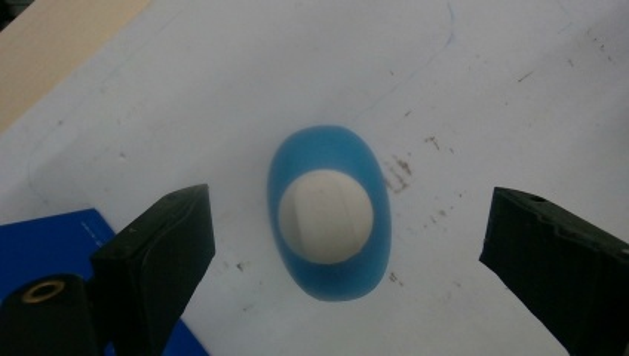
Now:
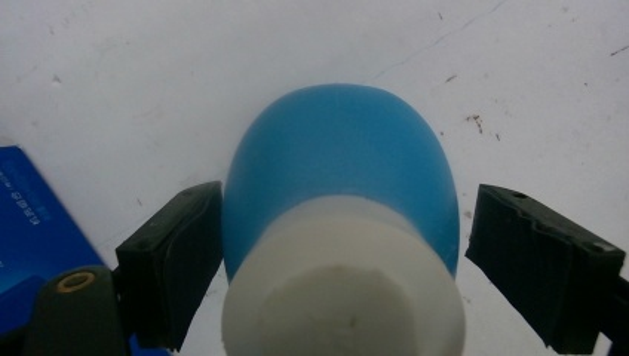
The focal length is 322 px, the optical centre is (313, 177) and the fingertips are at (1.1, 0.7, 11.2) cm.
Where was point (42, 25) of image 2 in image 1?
[112, 119]
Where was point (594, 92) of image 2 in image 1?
[513, 108]
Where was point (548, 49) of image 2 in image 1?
[473, 83]
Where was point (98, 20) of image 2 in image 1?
[151, 109]
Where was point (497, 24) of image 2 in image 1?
[433, 72]
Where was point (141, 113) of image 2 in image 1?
[184, 171]
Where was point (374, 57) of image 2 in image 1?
[349, 106]
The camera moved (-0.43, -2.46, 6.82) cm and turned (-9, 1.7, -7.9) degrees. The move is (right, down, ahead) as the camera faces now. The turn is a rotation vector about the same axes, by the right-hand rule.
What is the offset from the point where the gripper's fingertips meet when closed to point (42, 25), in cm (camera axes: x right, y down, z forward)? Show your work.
In image 1: (112, 119)
Lens distortion: small
With the camera's turn undone = (112, 119) rotated by (9, -1.7, 7.9) degrees = (102, 33)
Shift in x = 102 - 42 = 60 px
Pixels from centre = 102 - 313 = -211 px
Depth = (focal length * move right - pixels from centre * move ahead) / shift = (322 * (-0.43) - (-211) * 6.82) / 60 = (-138.46 - (-1439.02)) / 60 = 1300.56 / 60 = 21.7 cm
Right of the camera = (x - centre x) * depth / focal length = (42 - 313) * 21.7 / 322 = -18.3 cm
Down from the camera = (y - centre y) * depth / focal length = (25 - 177) * 21.7 / 322 = -10.2 cm
Offset = (right, down, depth) - fingertips = (-18.3, -10.2, 21.7) - (1.1, 0.7, 11.2) = (-19.4, -10.9, 10.5) cm
Is that point where the fingertips would close? no
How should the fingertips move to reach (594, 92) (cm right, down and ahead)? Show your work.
In image 1: (513, 108)
Lens distortion: small
With the camera's turn undone = (513, 108) rotated by (9, -1.7, 7.9) degrees = (519, 84)
Shift in x = 519 - 594 = -75 px
Pixels from centre = 519 - 313 = 206 px
Depth = (focal length * move right - pixels from centre * move ahead) / shift = (322 * (-0.43) - 206 * 6.82) / (-75) = (-138.46 - 1404.92) / (-75) = -1543.38 / (-75) = 20.6 cm
Right of the camera ~ 18.2 cm
Down from the camera ~ -5.5 cm
Offset = (right, down, depth) - fingertips = (18.2, -5.5, 20.6) - (1.1, 0.7, 11.2) = (17.1, -6.2, 9.4) cm
Is that point where the fingertips would close? no
